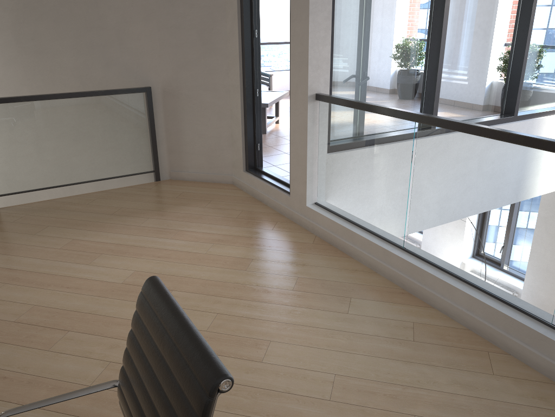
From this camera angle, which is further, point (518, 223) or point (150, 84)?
point (150, 84)

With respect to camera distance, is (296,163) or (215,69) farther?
(215,69)

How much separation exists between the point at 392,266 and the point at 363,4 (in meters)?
2.12

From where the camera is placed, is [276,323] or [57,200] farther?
[57,200]

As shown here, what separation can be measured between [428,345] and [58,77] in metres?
4.66

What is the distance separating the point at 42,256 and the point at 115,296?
92 cm

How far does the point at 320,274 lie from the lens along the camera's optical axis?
328 cm

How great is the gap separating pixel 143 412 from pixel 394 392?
143 centimetres

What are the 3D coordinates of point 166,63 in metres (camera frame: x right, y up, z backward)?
(-1.12, 1.46, -4.85)

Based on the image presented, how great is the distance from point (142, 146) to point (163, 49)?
101 centimetres

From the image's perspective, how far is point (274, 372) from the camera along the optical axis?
7.78 feet

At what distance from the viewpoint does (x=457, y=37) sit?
14.7 feet

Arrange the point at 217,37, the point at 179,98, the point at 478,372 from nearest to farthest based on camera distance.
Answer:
the point at 478,372, the point at 217,37, the point at 179,98

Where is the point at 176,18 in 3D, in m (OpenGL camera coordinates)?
(-0.97, 1.84, -4.66)

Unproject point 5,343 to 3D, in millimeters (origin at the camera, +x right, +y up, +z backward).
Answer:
(-1473, -730, -2605)

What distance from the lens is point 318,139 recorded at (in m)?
3.78

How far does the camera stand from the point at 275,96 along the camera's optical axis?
7.11 m

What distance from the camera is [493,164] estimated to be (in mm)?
2477

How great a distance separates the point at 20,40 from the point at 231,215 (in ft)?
10.2

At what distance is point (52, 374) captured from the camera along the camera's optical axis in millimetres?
2370

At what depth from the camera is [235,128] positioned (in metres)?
4.83

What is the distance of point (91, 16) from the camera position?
487 centimetres

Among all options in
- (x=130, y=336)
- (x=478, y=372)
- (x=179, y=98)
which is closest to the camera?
(x=130, y=336)
